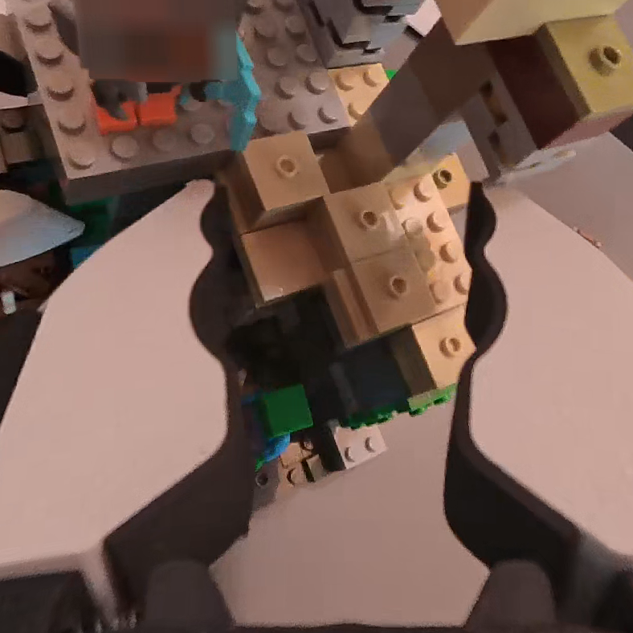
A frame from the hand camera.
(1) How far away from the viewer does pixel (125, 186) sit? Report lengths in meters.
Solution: 0.14 meters.
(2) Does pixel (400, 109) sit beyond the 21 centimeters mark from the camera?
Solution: No.
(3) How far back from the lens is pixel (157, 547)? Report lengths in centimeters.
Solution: I'd estimate 7 centimeters.
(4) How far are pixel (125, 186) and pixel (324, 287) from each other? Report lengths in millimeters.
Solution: They're about 48 millimeters apart.
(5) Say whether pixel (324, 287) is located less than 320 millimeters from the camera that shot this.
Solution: Yes.
